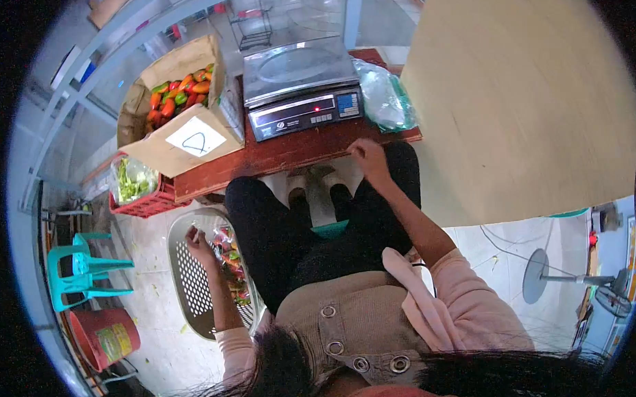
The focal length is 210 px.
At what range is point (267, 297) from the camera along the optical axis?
1.597 feet

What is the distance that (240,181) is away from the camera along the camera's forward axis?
599 mm

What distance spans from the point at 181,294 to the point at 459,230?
1.335 m

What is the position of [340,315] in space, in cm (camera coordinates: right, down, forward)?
(2.7, 15.3, 24.3)

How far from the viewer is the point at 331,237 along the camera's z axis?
20.50 inches

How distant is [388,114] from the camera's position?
604 mm

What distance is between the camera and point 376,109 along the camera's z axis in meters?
0.605

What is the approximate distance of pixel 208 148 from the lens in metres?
0.530

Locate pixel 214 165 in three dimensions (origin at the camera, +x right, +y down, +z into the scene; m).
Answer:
(-0.333, -0.105, 0.616)

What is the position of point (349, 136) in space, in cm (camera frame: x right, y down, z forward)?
(9.5, -18.9, 62.0)

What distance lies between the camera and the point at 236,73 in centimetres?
53.8

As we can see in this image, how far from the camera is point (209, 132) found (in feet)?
1.570

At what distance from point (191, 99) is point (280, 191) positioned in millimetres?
576

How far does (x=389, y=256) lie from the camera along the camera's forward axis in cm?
37.9

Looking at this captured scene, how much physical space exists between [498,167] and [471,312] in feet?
1.198

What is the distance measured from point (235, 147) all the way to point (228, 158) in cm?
4.6
